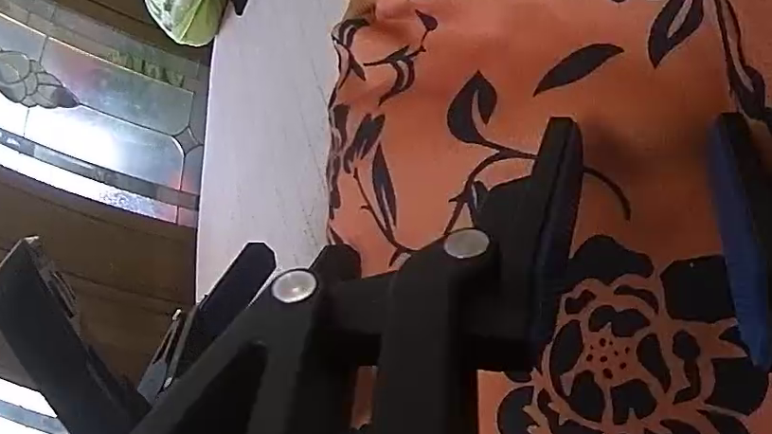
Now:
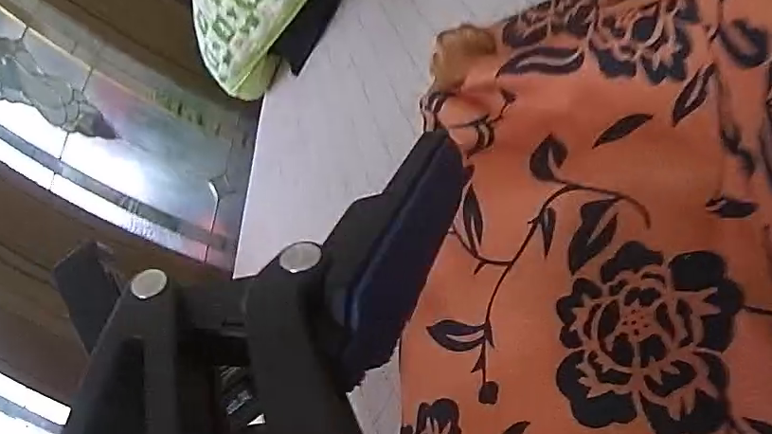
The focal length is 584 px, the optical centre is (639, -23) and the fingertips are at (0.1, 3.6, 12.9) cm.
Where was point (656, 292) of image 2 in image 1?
[641, 316]
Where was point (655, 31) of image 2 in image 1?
out of view
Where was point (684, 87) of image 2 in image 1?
[664, 6]
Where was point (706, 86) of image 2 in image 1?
[699, 6]
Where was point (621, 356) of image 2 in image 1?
[585, 405]
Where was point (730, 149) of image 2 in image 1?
[752, 107]
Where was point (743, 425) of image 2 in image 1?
out of view
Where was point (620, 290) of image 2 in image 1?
[582, 307]
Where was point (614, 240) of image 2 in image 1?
[574, 232]
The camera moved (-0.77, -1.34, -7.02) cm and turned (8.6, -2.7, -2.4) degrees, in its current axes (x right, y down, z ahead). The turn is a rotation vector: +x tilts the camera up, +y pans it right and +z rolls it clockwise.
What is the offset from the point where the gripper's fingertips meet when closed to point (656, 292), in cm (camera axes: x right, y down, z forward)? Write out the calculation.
In image 1: (641, 316)
Lens distortion: noticeable, but triangulation still works here
Corrected for the turn = (641, 316) rotated by (-8.6, 2.7, 2.4) degrees = (653, 446)
Disparity in y = 446 - 292 = 154 px
Pixels from centre = 446 - (-23) = 469 px
Depth = (focal length * move down - pixels from centre * move ahead) / disparity = (584 * (-1.34) - 469 * (-7.02)) / 154 = (-782.56 - (-3292.38)) / 154 = 2509.82 / 154 = 16.3 cm
Right of the camera ≈ 0.5 cm
Down from the camera ≈ 9.8 cm
Offset = (right, down, depth) - fingertips = (0.5, 9.8, 16.3) - (0.1, 3.6, 12.9) = (0.4, 6.2, 3.4) cm
Between the fingers? no
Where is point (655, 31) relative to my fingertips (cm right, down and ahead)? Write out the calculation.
In image 1: out of view, so can't triangulate
Depth ≈ 22.4 cm
Right of the camera = (x - centre x) * depth / focal length = (655 - 639) * 22.4 / 584 = 0.6 cm
Down from the camera = (y - centre y) * depth / focal length = (31 - (-23)) * 22.4 / 584 = 2.1 cm
Offset = (right, down, depth) - fingertips = (0.6, 2.1, 22.4) - (0.1, 3.6, 12.9) = (0.5, -1.5, 9.5) cm
Between the fingers? no
